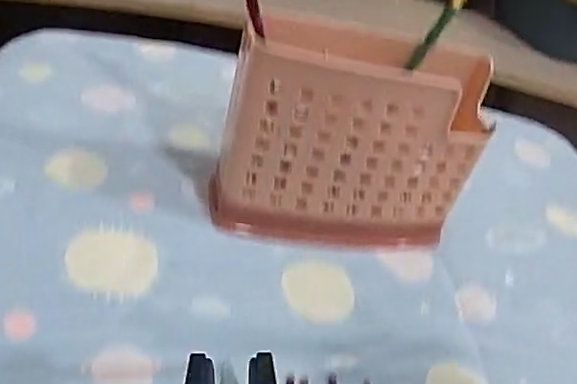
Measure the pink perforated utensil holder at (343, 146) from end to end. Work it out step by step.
True size ~ 15.6 cm
Edges: (333, 243), (378, 32)
Size in the image = sqrt((378 - 333)**2 + (243 - 32)**2) = 216 px
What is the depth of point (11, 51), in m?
0.550
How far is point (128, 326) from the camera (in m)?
0.343
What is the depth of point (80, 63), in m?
0.551
